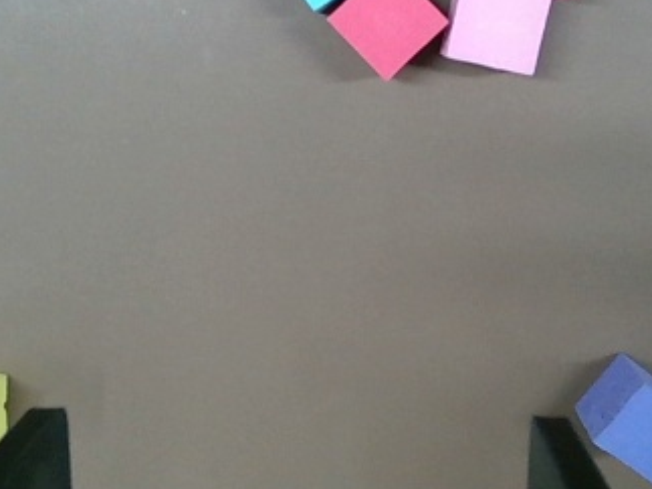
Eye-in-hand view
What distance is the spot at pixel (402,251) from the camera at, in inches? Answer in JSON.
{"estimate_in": 24.6}
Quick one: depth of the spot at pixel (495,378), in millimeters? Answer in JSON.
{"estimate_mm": 651}
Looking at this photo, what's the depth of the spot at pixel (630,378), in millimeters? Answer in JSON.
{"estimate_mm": 602}
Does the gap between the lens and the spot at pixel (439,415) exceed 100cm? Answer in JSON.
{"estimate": false}
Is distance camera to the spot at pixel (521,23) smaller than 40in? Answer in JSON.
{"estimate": true}
